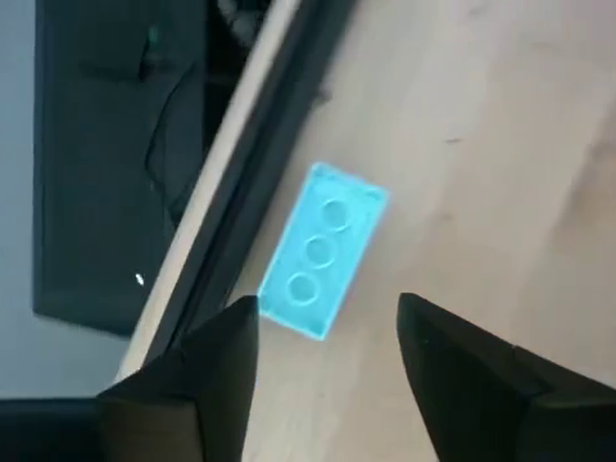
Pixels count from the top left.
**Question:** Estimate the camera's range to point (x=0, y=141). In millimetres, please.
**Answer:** 1001 millimetres

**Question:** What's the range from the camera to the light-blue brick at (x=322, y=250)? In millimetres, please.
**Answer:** 166 millimetres

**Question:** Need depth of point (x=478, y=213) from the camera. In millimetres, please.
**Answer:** 172 millimetres

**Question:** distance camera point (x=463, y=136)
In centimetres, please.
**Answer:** 17.2 centimetres

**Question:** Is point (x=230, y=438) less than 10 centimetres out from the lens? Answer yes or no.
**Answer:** Yes

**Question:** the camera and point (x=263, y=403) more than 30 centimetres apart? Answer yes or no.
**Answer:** No

